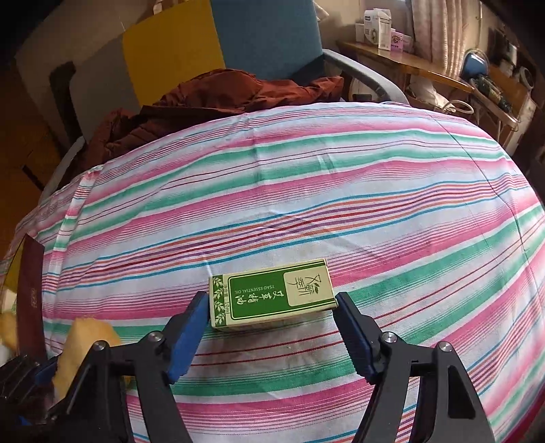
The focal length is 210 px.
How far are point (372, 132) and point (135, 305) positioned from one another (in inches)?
13.02

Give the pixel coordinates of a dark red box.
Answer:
(30,300)

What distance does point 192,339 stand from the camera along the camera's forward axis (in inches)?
3.38

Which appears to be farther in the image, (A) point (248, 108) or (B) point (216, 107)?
(B) point (216, 107)

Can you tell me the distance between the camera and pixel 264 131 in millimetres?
246

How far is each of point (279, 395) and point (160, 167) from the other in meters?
0.283

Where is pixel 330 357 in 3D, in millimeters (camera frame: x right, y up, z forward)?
(39, -78, 118)

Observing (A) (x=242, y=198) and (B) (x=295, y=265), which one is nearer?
(B) (x=295, y=265)

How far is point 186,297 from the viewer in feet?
0.498

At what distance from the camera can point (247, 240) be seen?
0.559 feet

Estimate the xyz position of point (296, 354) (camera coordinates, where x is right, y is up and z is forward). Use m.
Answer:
(0.016, -0.076, 0.122)

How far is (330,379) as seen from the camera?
0.110 metres

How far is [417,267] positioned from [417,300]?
0.028 metres

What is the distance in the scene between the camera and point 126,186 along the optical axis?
236mm

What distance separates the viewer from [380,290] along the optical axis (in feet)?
0.444

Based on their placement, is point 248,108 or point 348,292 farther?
point 248,108

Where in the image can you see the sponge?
[85,344]

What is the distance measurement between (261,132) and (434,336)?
0.927 ft

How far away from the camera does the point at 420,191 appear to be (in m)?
0.173
